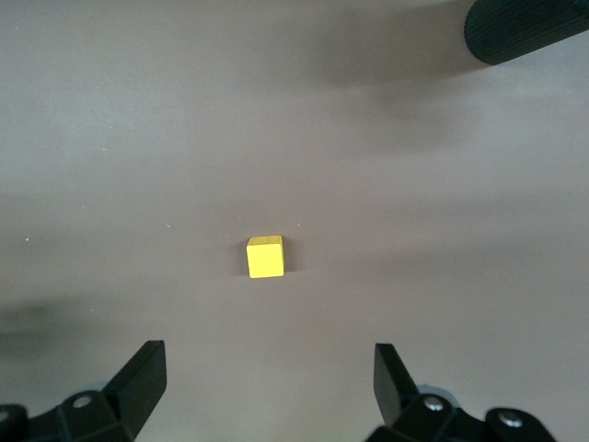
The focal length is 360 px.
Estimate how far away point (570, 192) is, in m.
0.550
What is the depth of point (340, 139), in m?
0.527
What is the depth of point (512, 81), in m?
0.514
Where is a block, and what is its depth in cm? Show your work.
Position in the image: (265, 257)
Opposite edges: (247, 258), (284, 255)
Size in pixels = √((284 - 247)² + (258 - 255)²) = 37 px
Real size ≈ 5.2 cm
Depth = focal length · real size / size in pixels = 360 · 5.2 / 37 = 50.6 cm
